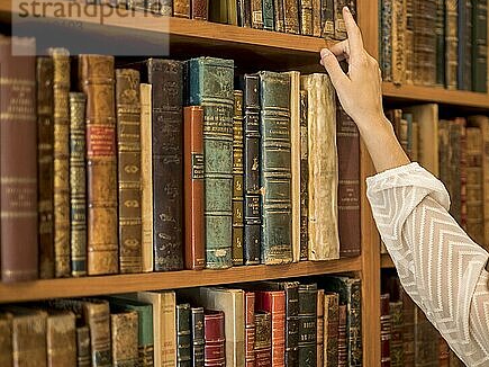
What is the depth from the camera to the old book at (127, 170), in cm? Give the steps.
Edges: (127, 68), (130, 273)
Real span across the line of sight ≈ 28.4 cm
Span in pixels = √((130 - 127)² + (273 - 68)²) = 205 px
Focal length ≈ 930 px
Depth = focal length · real span / span in pixels = 930 · 28.4 / 205 = 128.8 cm
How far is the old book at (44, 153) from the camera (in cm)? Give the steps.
Edges: (46, 55), (46, 278)
Real span across the line of sight ≈ 29.0 cm
Span in pixels = 278 - 55 = 223 px
Depth = focal length · real span / span in pixels = 930 · 29.0 / 223 = 120.9 cm
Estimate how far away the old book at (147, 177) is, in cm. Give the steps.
Edges: (145, 83), (147, 272)
Real span across the line of sight ≈ 26.8 cm
Span in pixels = √((147 - 145)² + (272 - 83)²) = 189 px
Depth = focal length · real span / span in pixels = 930 · 26.8 / 189 = 131.9 cm
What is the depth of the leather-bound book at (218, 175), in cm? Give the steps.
Edges: (210, 57), (210, 268)
Real span across the line of sight ≈ 31.5 cm
Span in pixels = 268 - 57 = 211 px
Depth = focal length · real span / span in pixels = 930 · 31.5 / 211 = 138.8 cm
